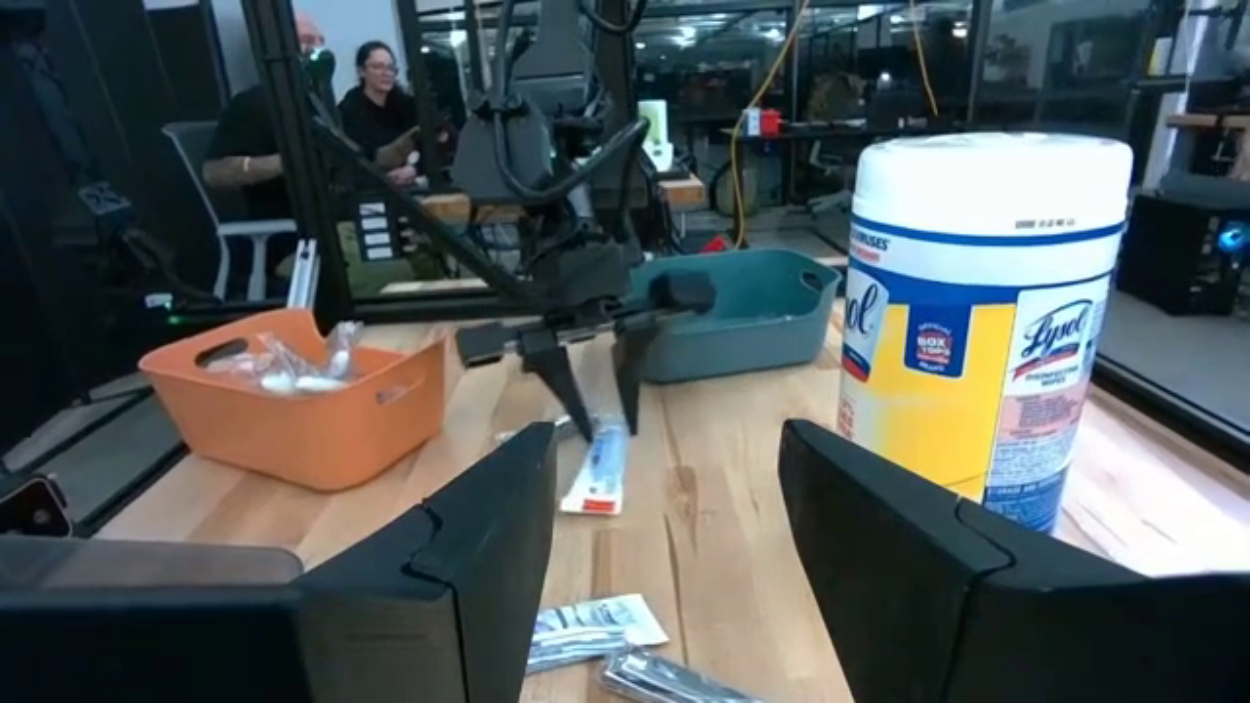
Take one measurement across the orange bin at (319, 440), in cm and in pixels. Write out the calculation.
Real span ≈ 21.9 cm
Edge pixels: (142, 361), (441, 429)
Apparent span = √((441 - 142)² + (429 - 361)²) = 307 px
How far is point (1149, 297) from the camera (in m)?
2.564
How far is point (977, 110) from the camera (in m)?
3.524
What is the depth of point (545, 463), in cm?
9.2
